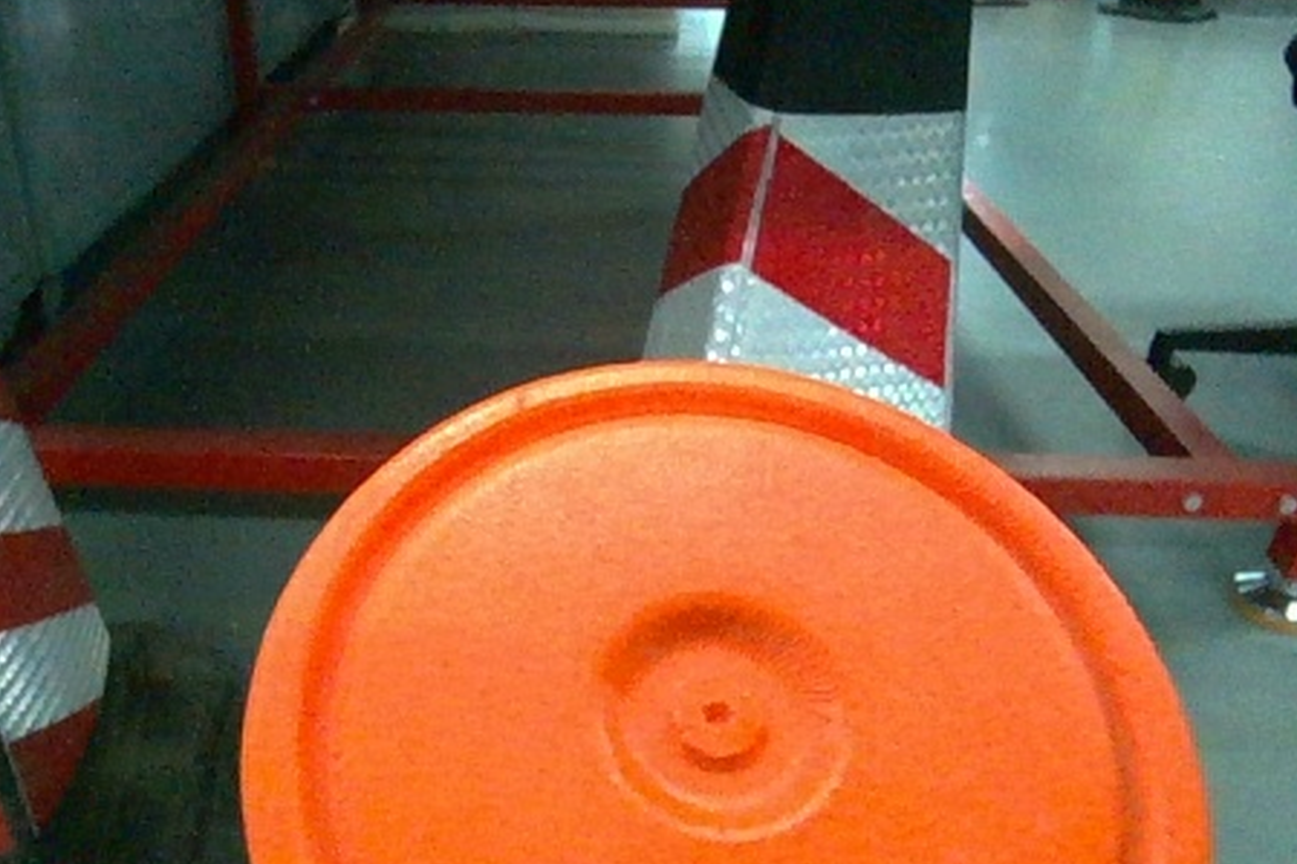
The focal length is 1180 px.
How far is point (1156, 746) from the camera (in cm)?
6.3
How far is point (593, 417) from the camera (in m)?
0.068
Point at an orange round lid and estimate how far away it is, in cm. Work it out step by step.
Pixel: (726, 798)
Endpoints: (246, 762), (1197, 762)
Size in the image = 1197 - 246 = 951 px
Physical size ~ 5.2 cm
Distance = focal length * physical size / size in the image = 1180 * 5.2 / 951 = 6.5 cm
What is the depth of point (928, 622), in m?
0.065
